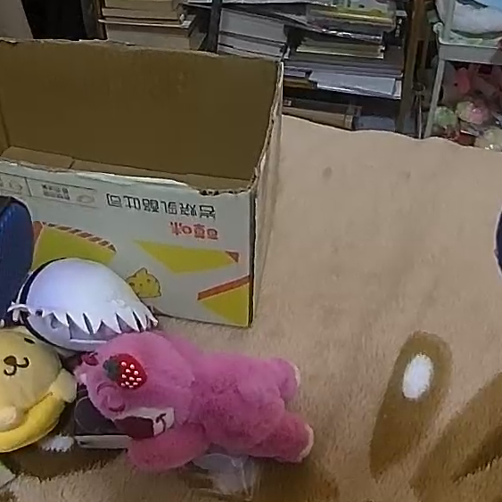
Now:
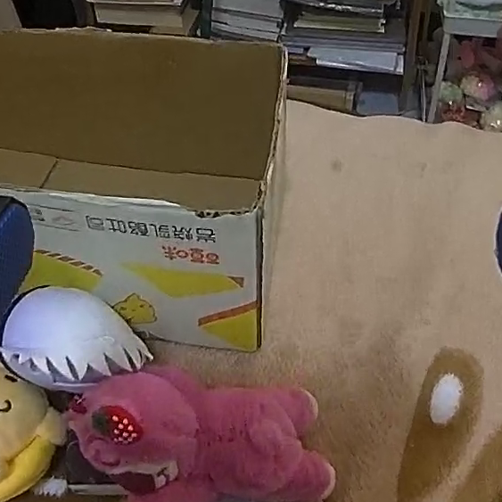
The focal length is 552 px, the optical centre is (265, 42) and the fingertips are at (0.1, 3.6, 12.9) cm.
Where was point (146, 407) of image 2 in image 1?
[150, 358]
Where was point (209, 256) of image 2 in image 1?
[210, 232]
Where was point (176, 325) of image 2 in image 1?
[178, 299]
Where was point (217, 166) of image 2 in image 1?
[217, 170]
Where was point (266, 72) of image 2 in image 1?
[264, 81]
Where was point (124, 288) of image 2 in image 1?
[134, 263]
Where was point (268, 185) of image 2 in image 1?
[261, 175]
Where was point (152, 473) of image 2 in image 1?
[152, 418]
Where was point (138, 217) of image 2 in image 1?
[151, 194]
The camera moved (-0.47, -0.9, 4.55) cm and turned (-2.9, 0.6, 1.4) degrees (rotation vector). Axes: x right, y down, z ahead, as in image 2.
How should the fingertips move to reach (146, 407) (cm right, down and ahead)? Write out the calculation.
Match in image 1: (150, 358)
Lens distortion: too large to triangulate
Depth ≈ 17.4 cm
Right of the camera ≈ -4.6 cm
Down from the camera ≈ 14.0 cm
Offset = (right, down, depth) - fingertips = (-4.6, 14.0, 17.4) - (0.1, 3.6, 12.9) = (-4.7, 10.4, 4.5) cm
Between the fingers? no
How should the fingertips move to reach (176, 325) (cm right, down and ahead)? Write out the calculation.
Match in image 1: (178, 299)
Lens distortion: too large to triangulate
Depth ≈ 25.3 cm
Right of the camera ≈ -4.5 cm
Down from the camera ≈ 14.4 cm
Offset = (right, down, depth) - fingertips = (-4.5, 14.4, 25.3) - (0.1, 3.6, 12.9) = (-4.6, 10.8, 12.4) cm
Between the fingers? no
